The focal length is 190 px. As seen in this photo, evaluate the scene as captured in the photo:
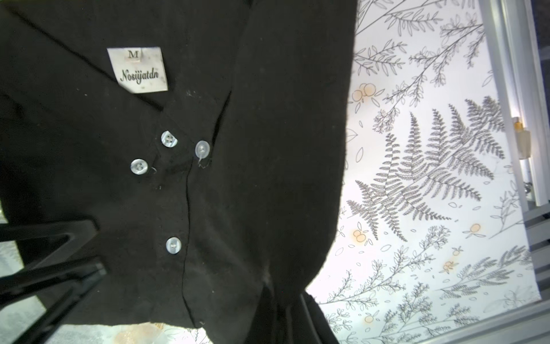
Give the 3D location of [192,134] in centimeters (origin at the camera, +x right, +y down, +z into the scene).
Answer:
(-5.9, -2.5, 13.4)

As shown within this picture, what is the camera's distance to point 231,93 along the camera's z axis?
0.409 feet

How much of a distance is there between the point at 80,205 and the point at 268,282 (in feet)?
0.545

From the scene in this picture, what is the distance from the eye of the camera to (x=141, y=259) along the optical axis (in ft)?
0.509

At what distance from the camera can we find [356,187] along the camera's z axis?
17.7 centimetres

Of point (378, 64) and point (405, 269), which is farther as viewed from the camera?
point (405, 269)

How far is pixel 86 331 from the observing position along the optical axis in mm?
211

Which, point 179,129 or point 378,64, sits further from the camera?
point 378,64

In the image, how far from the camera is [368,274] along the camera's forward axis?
0.198 metres

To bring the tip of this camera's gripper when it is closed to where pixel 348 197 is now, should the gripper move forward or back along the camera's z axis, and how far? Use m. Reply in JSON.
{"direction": "forward", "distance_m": 0.085}

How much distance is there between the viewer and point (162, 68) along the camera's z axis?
0.424 feet

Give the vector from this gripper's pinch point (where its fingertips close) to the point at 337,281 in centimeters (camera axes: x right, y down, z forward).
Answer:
(6.3, 5.5, 10.6)

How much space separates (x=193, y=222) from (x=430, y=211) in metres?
0.210

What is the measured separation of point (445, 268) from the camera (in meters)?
0.193

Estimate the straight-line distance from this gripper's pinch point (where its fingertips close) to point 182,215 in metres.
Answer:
0.091

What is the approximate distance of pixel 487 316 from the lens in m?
0.206

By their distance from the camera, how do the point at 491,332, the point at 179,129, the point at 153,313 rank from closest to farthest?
the point at 179,129, the point at 153,313, the point at 491,332

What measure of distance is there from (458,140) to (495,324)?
20.1 centimetres

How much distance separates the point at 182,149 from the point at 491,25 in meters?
0.249

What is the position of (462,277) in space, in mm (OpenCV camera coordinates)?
(189, 99, 195)

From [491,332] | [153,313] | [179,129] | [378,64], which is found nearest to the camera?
[179,129]

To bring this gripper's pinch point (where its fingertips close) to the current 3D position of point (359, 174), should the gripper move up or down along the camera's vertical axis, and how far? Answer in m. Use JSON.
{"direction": "up", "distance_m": 0.050}

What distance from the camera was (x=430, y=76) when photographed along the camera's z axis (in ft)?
0.508

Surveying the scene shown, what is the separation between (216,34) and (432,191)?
0.212 meters

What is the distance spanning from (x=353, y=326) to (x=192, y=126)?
250mm

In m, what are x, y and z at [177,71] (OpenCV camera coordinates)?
(-0.067, -0.064, 0.129)

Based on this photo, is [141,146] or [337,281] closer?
[141,146]
